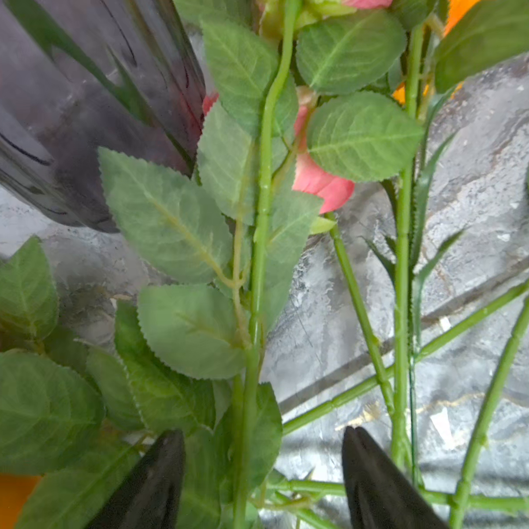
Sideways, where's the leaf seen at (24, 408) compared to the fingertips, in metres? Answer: 0.087 to the left
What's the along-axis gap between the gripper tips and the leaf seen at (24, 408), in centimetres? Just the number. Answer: 1.3
